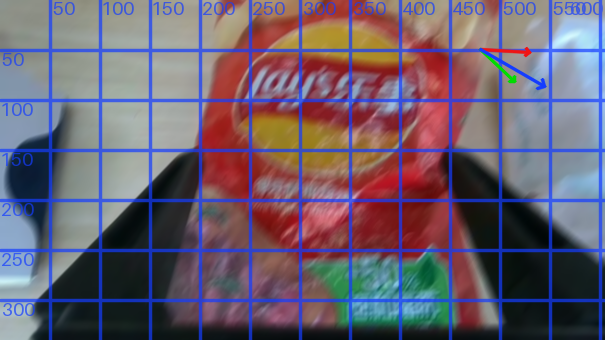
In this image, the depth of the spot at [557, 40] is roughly 18cm.
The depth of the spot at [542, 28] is 19cm.
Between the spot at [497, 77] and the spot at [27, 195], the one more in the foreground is the spot at [27, 195].
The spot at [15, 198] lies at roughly 16cm from the camera.
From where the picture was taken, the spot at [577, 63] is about 17cm away.
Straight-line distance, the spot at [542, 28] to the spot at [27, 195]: 31cm.
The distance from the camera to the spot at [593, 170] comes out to 15cm.
